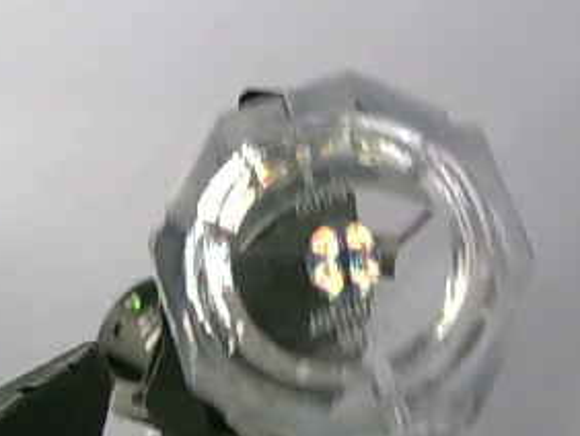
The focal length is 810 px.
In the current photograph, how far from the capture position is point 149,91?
764mm

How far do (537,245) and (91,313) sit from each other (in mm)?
452

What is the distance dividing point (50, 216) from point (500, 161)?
17.25 inches

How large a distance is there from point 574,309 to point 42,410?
0.789 meters

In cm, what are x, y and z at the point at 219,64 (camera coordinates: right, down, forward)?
(-6.4, -14.0, 76.4)

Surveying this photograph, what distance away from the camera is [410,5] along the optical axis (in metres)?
0.768

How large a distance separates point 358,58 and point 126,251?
0.943ft

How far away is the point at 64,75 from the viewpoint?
756 millimetres

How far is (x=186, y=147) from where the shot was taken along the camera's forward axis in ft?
2.543

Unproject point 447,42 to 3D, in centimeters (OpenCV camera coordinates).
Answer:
(15.2, -16.8, 77.6)

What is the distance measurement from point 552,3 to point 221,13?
0.318 meters

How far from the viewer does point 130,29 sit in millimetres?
754

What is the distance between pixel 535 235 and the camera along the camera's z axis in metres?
0.815

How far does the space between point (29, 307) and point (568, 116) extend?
22.05 inches

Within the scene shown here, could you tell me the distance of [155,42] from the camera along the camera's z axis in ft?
2.484

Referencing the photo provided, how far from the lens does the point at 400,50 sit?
0.774m

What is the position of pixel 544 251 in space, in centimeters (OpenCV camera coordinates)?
(26.5, 3.5, 81.8)

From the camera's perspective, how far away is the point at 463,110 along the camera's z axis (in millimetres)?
788
